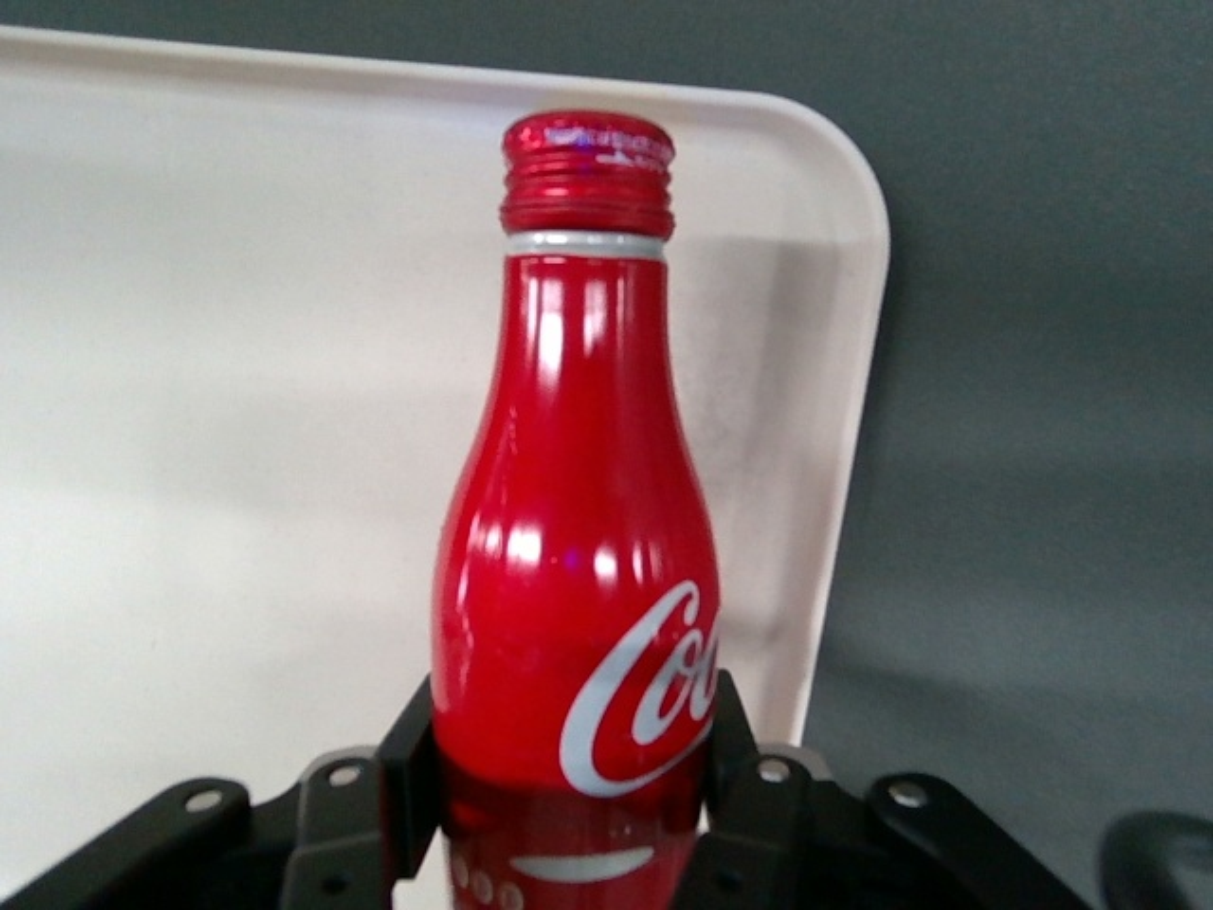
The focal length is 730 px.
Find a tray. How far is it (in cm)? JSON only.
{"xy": [226, 378], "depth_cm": 21.1}
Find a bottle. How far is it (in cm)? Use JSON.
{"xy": [579, 552], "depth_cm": 10.4}
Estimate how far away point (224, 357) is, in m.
0.21
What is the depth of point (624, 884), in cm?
11.7
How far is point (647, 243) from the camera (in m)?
0.11
